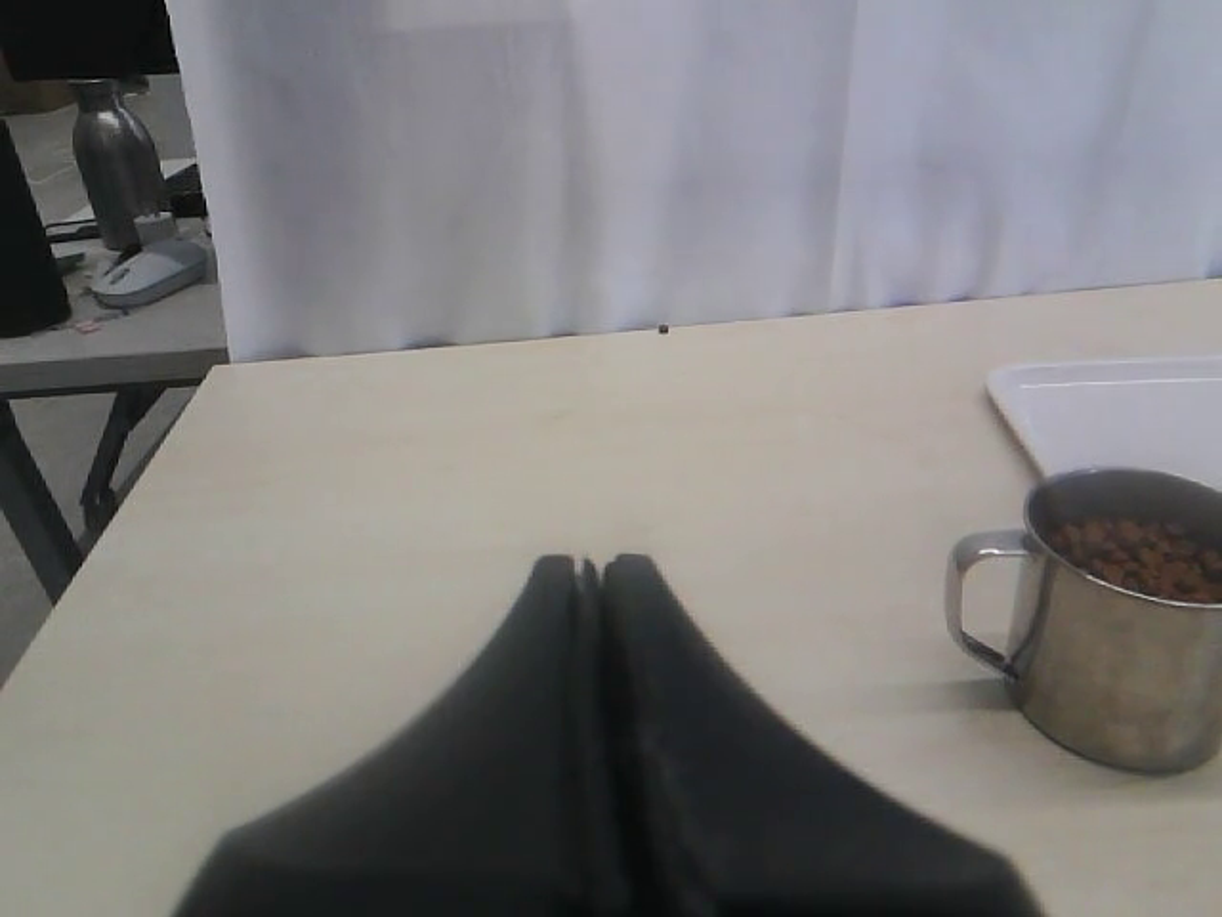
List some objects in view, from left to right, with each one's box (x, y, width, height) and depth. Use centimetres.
- black monitor: [0, 0, 178, 80]; 75.7 cm
- gray computer mouse: [92, 239, 116, 69]; 82.9 cm
- white fabric partition: [170, 0, 1052, 359]; 60.7 cm
- stainless steel mug: [945, 470, 277, 302]; 31.5 cm
- white tray: [987, 355, 235, 132]; 54.0 cm
- brown beans: [1048, 518, 174, 86]; 33.2 cm

